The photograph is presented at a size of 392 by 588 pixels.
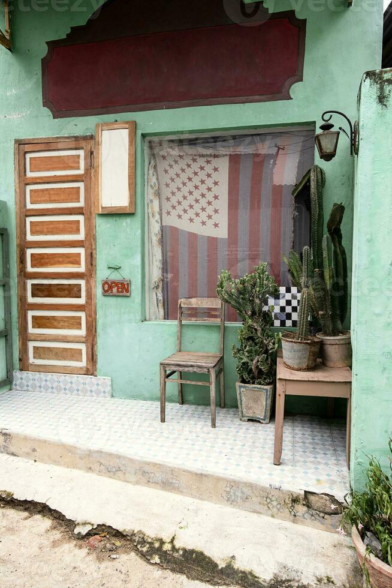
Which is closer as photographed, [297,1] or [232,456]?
[232,456]

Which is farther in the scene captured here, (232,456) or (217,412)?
(217,412)

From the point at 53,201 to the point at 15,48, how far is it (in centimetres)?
168

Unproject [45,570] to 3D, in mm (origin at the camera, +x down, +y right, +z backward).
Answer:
(1484, -805, -2240)

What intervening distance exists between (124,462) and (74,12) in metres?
4.31

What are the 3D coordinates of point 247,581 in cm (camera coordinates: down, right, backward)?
(147, 27, -214)

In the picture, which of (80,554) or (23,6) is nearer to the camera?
(80,554)

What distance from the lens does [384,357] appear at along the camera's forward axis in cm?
235

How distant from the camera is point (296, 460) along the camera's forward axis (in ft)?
9.77

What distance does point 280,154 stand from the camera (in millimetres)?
3998

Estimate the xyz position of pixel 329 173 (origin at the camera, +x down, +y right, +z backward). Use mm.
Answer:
(-1073, 1190, -3711)

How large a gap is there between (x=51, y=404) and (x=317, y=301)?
2.78 m

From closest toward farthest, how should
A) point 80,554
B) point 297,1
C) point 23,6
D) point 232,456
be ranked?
1. point 80,554
2. point 232,456
3. point 297,1
4. point 23,6

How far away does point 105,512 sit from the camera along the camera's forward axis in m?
2.70

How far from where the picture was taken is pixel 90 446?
3.19 meters

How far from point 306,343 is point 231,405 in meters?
1.41

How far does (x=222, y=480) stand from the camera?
8.99 feet

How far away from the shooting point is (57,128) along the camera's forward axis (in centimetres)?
438

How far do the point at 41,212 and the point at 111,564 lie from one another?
346 centimetres

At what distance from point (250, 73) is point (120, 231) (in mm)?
1930

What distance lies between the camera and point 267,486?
8.64 feet

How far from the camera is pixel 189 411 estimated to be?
13.0ft

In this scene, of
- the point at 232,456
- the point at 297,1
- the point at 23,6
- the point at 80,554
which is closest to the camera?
the point at 80,554
